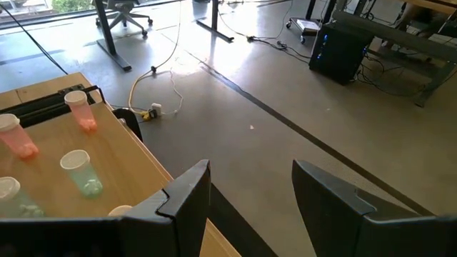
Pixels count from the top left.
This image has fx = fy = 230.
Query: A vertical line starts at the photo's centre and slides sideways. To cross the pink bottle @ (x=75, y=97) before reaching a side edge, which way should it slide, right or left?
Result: Left.
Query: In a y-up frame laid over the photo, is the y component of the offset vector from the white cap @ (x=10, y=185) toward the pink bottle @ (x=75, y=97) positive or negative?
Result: Positive.
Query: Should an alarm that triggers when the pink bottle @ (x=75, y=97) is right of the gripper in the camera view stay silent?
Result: Yes.
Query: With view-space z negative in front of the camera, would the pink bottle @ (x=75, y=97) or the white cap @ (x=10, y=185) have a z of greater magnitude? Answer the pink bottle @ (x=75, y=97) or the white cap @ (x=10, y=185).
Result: The pink bottle.
